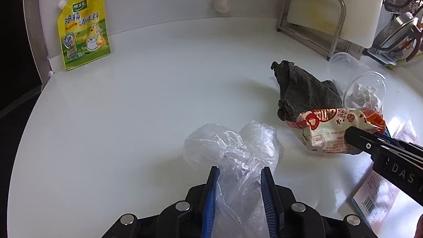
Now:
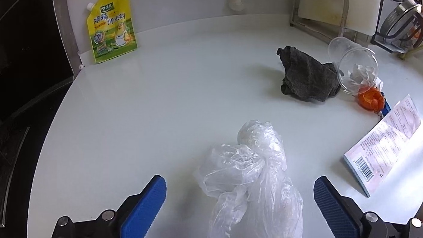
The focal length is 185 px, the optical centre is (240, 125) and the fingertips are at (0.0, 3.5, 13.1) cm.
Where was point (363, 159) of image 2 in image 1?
[370, 199]
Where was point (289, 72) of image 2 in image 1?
[287, 94]
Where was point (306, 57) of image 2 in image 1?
[306, 76]
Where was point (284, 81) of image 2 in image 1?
[282, 105]
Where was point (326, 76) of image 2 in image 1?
[329, 99]
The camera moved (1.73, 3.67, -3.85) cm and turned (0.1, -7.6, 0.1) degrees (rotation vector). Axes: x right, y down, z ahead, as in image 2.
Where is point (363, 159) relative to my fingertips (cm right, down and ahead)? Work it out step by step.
In image 1: (370, 199)
Lens distortion: too large to triangulate
Estimated depth ≈ 15.9 cm
Right of the camera ≈ 12.8 cm
Down from the camera ≈ 3.5 cm
Offset = (right, down, depth) - fingertips = (12.8, 3.5, 15.9) - (0.0, 3.5, 13.1) = (12.8, 0.0, 2.8) cm
Between the fingers? no
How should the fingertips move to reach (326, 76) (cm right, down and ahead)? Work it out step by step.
In image 1: (329, 99)
Lens distortion: significant, but it mostly cancels in the depth
Corrected for the turn = (329, 99) rotated by (-0.1, 7.6, -0.1) degrees = (361, 97)
Shift in x = 361 - 326 = 35 px
Pixels from centre = 361 - 240 = 121 px
Depth = (focal length · move right - pixels from centre · move ahead) / shift = (185 · 1.73 - 121 · (-3.85)) / 35 = (320.05 - (-465.85)) / 35 = 785.9 / 35 = 22.5 cm
Right of the camera ≈ 11.7 cm
Down from the camera ≈ -6.6 cm
Offset = (right, down, depth) - fingertips = (11.7, -6.6, 22.5) - (0.0, 3.5, 13.1) = (11.7, -10.1, 9.4) cm
Between the fingers? no
